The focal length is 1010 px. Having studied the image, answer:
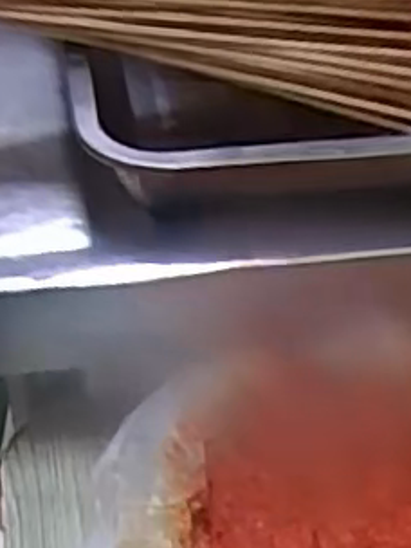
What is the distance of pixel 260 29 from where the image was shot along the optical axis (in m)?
0.51

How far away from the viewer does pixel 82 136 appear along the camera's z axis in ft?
1.51

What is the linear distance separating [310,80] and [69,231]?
0.465 ft

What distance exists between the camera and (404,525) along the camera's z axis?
0.44 m

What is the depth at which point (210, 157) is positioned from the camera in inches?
17.32

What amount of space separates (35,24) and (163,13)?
63 mm

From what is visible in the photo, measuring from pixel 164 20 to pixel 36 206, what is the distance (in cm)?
11.3

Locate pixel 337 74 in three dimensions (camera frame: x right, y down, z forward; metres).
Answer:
(0.066, -0.098, 0.510)

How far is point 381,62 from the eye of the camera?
0.50 meters

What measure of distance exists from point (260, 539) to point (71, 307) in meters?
0.14

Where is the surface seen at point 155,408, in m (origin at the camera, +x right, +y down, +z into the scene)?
(-0.023, 0.063, 0.471)

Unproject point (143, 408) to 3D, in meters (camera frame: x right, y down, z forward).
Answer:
(-0.029, 0.064, 0.473)

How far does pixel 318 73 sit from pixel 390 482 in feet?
0.66

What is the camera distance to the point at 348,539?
1.436 feet

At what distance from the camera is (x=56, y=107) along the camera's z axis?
21.96 inches

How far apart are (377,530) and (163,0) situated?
270 millimetres

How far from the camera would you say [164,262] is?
1.524ft

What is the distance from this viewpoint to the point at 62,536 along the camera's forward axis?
481 mm
